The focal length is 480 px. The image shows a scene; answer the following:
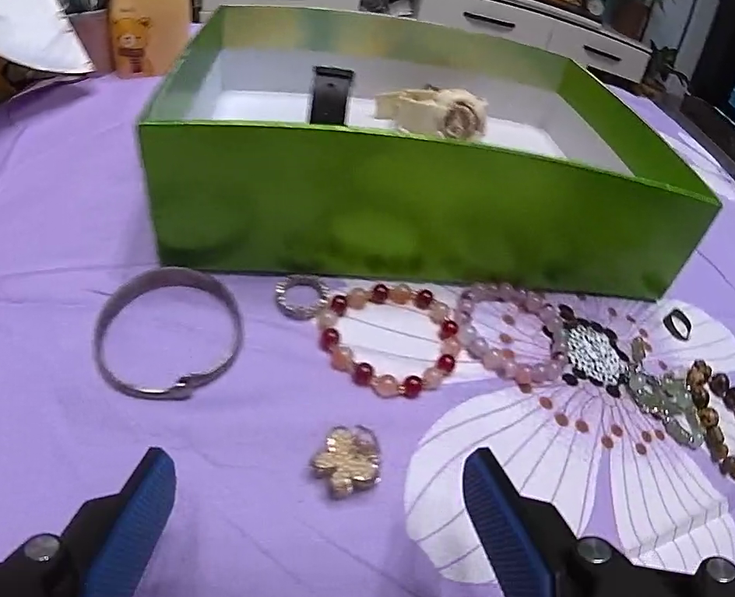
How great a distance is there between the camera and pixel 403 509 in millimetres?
148

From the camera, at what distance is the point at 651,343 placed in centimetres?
22.7

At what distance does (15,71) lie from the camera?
0.306m

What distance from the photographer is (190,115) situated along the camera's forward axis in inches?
9.15

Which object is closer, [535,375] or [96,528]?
[96,528]

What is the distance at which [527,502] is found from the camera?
0.091 metres

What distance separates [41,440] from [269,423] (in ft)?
0.279

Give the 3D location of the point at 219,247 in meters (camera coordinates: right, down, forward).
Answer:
(-0.062, -0.022, 0.195)

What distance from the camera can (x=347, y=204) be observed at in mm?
185

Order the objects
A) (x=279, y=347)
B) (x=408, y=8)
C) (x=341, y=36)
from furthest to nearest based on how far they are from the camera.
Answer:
(x=408, y=8), (x=341, y=36), (x=279, y=347)

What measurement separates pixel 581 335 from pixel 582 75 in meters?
0.223

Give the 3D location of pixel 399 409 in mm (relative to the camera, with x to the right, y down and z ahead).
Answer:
(12, 41, 174)

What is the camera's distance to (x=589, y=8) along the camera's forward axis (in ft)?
5.954

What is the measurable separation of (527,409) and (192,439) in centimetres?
13.0

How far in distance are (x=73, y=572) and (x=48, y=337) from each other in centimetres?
13.7

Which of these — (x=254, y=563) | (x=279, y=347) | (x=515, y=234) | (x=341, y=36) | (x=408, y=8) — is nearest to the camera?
(x=254, y=563)

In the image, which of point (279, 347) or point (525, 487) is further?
point (279, 347)

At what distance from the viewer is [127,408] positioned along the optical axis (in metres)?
0.153

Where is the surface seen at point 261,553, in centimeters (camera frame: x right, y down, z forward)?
(-3.1, 7.8, 12.9)

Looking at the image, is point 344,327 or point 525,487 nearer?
point 525,487

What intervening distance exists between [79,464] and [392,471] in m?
0.109

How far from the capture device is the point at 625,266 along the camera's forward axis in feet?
0.745

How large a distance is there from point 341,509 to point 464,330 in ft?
0.308
